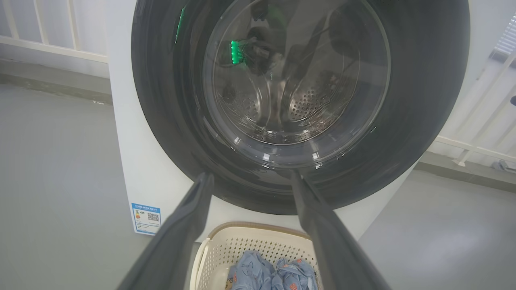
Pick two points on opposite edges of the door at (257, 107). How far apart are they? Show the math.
Actual size ≈ 46.1 cm
Opposite edges: (141, 107), (452, 107)
Apparent size = 452 − 141 = 311 px
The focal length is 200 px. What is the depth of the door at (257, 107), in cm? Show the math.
Depth = focal length × actual size / apparent size = 200 × 46.1 / 311 = 29.6 cm
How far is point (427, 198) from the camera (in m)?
0.953
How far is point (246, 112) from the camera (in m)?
0.372
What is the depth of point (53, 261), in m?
0.420
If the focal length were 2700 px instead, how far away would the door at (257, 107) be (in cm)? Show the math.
Depth = focal length × actual size / apparent size = 2700 × 46.1 / 311 = 400.2 cm
